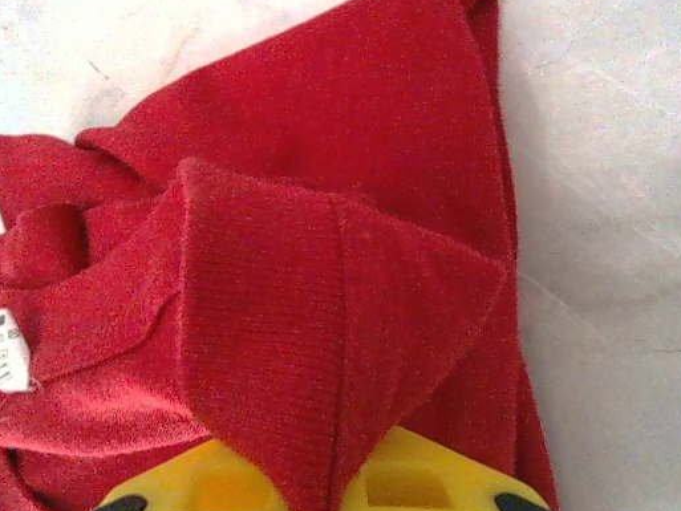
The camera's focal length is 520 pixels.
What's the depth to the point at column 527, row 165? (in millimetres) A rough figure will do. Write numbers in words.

one hundred twenty-one millimetres

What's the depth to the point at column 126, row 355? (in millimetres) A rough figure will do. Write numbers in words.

one hundred eleven millimetres

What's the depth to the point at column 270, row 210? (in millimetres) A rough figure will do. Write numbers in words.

seventy-two millimetres

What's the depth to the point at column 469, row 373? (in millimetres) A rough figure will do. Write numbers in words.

one hundred twelve millimetres

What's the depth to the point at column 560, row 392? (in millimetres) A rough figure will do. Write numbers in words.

one hundred twenty-three millimetres

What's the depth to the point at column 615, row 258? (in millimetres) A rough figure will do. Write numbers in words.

one hundred thirteen millimetres

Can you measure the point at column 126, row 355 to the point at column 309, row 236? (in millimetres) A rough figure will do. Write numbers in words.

sixty-three millimetres

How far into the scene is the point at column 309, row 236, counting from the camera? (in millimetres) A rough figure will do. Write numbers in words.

seventy-one millimetres

